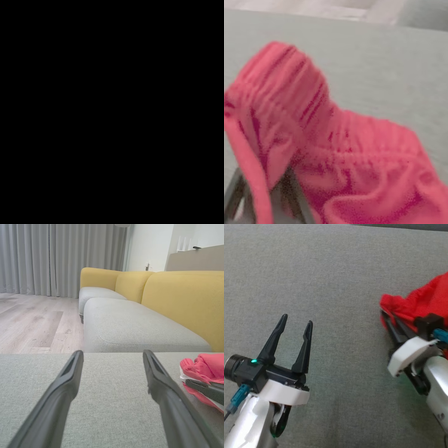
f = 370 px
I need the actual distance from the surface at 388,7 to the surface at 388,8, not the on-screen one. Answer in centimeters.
Straight-line distance, the surface at 388,7 to the surface at 388,8: 1.0cm.
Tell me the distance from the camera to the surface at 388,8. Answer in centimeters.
The depth of the surface at 388,8 is 115.5cm.
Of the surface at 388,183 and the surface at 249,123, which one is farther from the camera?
Given the surface at 249,123 and the surface at 388,183, the farther one from the lens is the surface at 388,183.
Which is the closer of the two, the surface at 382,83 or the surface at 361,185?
Between the surface at 382,83 and the surface at 361,185, the one closer to the camera is the surface at 361,185.
